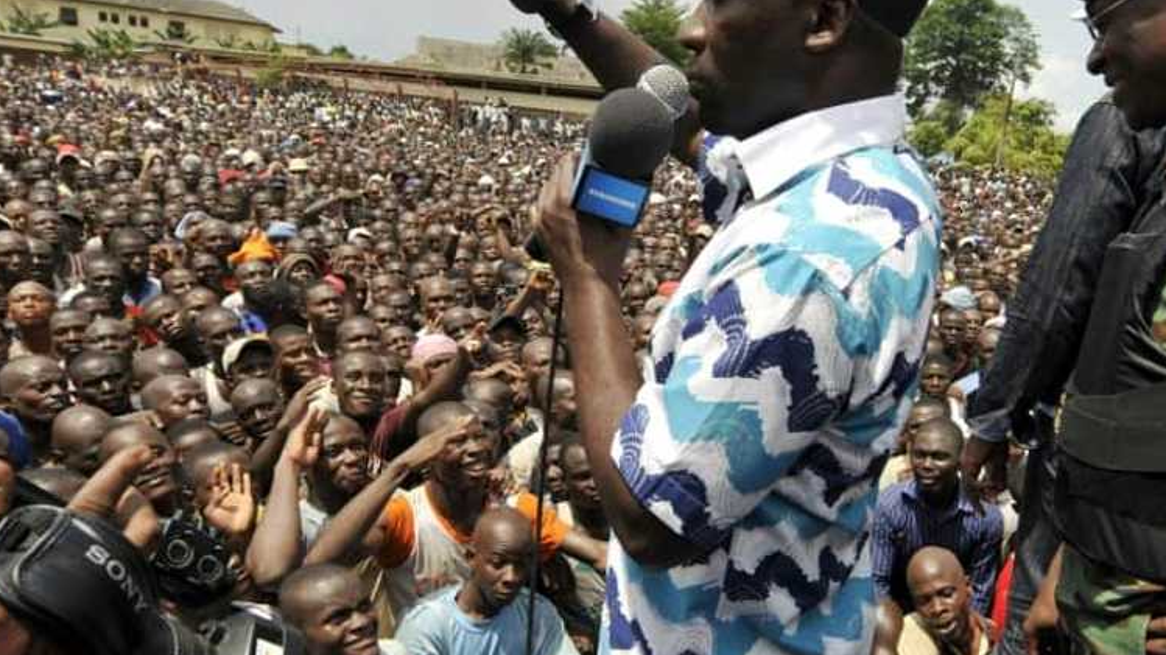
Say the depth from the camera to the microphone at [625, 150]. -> 107.4 cm
